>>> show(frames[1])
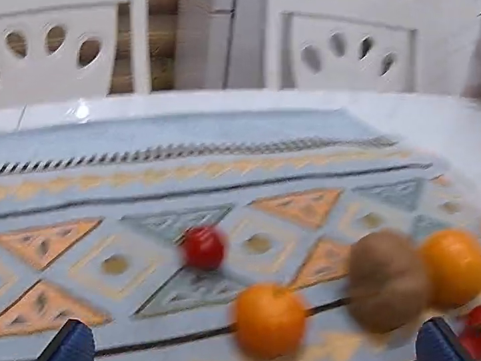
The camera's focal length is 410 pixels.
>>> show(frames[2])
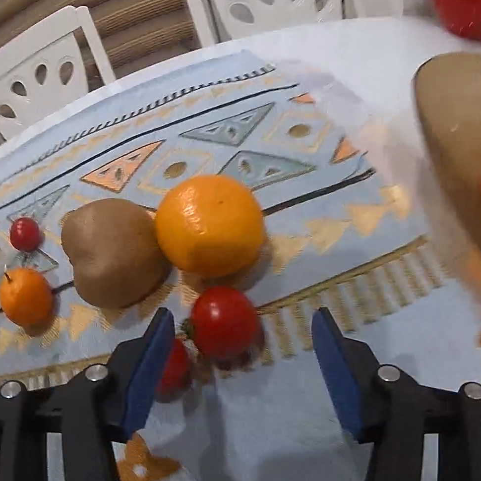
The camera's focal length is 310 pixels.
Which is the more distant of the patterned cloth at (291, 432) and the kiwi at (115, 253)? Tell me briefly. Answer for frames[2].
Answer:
The kiwi, by depth.
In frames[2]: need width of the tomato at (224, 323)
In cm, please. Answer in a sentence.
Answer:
That'd be about 3.0 centimeters.
